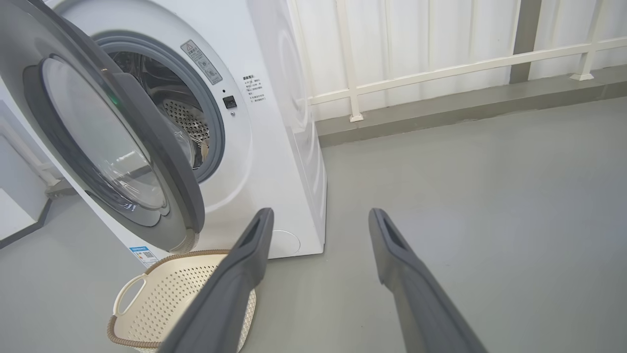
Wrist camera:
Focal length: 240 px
From the viewpoint of this photo, the white railing at (441,73) is 107.6cm away.
The direct distance between the white railing at (441,73) and the basket at (147,299) works out to 134.6cm.
From the viewpoint of this photo, the basket at (147,299) is 55.0cm away.
The z-distance from the camera to the spot at (294,89) is 56.7cm.
The spot at (484,263) has a depth from the camera of 51.6cm.
From the viewpoint of this photo, the spot at (184,60) is 41.2cm away.
